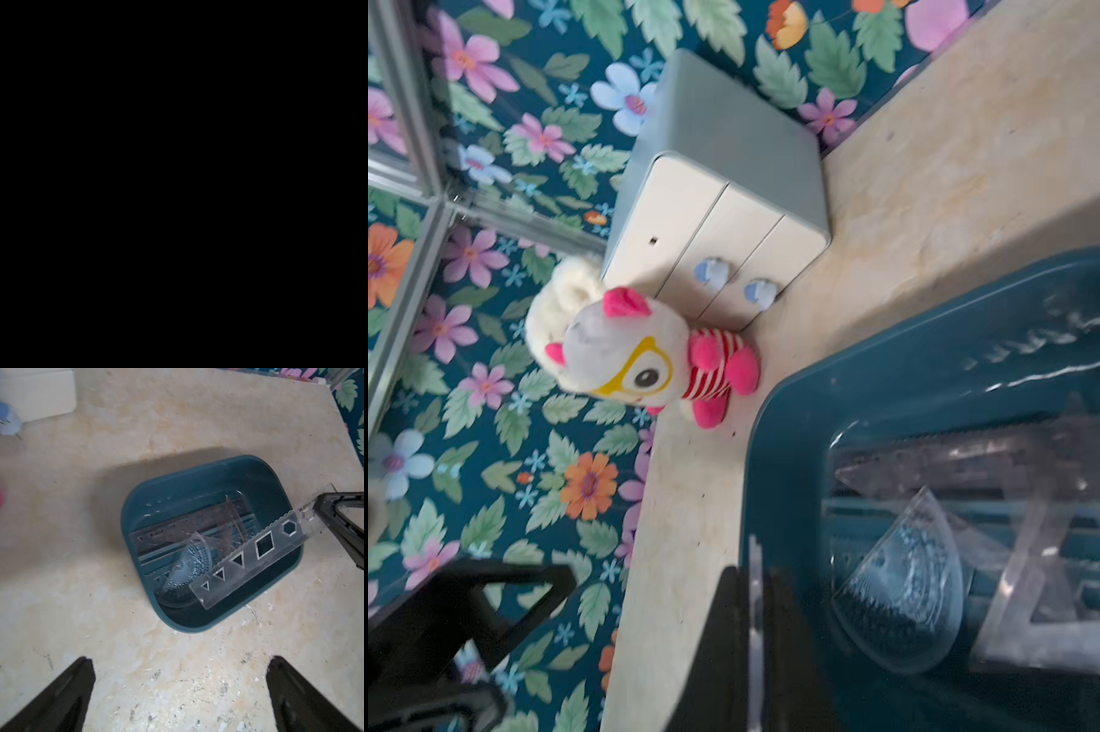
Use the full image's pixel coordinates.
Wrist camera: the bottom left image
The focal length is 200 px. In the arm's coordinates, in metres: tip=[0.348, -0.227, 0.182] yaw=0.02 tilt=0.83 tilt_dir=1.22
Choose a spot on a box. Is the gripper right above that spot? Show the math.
Box: pixel (196, 478)
Spot straight below the gripper: (132, 634)
Error right in the picture ≈ 0.062 m
Error up in the picture ≈ 0.185 m
Picture right, in the arm's axes = (cos(yaw), sin(yaw)) = (cos(0.02), sin(0.02)) = (1.000, 0.020)
Picture up, in the arm's axes = (-sin(yaw), cos(yaw)) = (-0.020, 1.000)
Move = error right × picture right + error up × picture up = 0.062 × (1.000, 0.020) + 0.185 × (-0.020, 1.000) = (0.058, 0.186) m
Goal = tip + move = (0.348, -0.227) + (0.058, 0.186) = (0.406, -0.041) m
Distance to move = √(0.058² + 0.186²) = 0.195 m
Lined up (within 0.02 m)? 0.195 ≥ 0.02, so no
